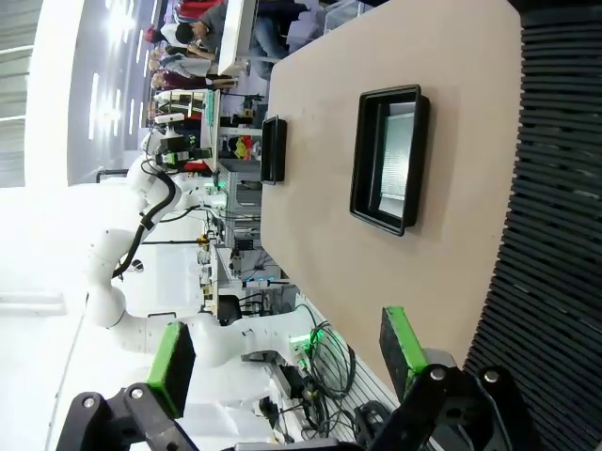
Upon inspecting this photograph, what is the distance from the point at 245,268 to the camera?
3.57 meters

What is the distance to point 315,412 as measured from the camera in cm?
104.9

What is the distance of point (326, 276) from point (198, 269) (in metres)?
2.31

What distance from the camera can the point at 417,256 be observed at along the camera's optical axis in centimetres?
42.9

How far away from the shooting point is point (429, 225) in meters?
0.41

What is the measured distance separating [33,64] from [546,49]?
16.316 ft

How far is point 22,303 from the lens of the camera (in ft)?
12.24

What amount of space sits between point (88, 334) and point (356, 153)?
4.69 m

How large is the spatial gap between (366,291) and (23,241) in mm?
5029

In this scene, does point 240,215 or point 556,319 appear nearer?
point 556,319

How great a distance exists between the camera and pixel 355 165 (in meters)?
0.51

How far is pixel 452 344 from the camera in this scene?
1.187 ft

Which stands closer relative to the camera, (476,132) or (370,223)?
(476,132)

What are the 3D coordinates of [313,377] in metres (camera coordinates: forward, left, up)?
(1.008, -0.032, -0.455)

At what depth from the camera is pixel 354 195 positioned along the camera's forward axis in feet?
1.71

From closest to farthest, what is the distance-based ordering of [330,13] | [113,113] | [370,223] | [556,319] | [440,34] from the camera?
1. [556,319]
2. [440,34]
3. [370,223]
4. [330,13]
5. [113,113]

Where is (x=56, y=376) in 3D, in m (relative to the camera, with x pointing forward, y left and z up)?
(2.876, 2.792, -1.619)

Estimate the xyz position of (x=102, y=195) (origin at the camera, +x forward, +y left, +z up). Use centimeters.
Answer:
(396.0, 267.0, 50.0)

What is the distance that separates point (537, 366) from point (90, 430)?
1.054 feet

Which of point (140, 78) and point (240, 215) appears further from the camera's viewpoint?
point (140, 78)

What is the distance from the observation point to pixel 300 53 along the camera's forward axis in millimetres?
786

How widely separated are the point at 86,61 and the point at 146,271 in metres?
3.34

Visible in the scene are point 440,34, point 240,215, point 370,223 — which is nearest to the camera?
point 440,34
